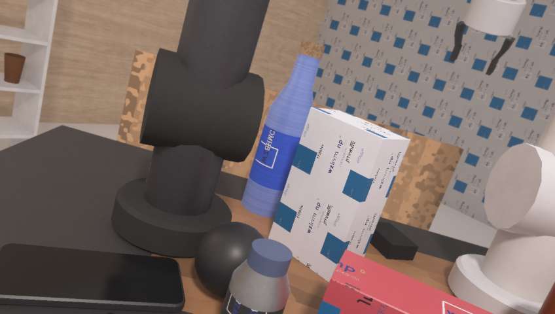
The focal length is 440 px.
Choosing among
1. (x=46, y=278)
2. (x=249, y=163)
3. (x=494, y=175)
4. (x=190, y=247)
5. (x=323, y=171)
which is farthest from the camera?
(x=249, y=163)

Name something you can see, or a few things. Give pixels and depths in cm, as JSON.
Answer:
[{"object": "box", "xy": [336, 188], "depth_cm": 46.1}, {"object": "bottle", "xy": [282, 135], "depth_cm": 55.3}, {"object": "ball", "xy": [223, 254], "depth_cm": 35.9}]

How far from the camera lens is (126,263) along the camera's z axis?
1.252 ft

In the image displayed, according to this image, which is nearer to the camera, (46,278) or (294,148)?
(46,278)

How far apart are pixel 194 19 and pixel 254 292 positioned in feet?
0.780

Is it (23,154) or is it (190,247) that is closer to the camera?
(190,247)

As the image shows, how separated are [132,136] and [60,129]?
0.359 m

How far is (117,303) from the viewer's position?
33.3 centimetres

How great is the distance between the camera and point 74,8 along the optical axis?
2.353 meters

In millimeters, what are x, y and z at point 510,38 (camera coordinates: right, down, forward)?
(402, -204, 761)

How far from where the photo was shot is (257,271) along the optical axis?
0.300m

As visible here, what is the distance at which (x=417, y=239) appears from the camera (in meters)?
0.676

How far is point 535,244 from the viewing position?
0.481 m

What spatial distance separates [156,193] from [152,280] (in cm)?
9.5

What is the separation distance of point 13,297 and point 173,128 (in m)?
0.178

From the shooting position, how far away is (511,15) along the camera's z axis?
0.728 meters

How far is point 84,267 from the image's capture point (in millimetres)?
359

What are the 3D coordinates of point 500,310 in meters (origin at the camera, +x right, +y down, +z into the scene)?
(0.242, 0.167, 0.478)
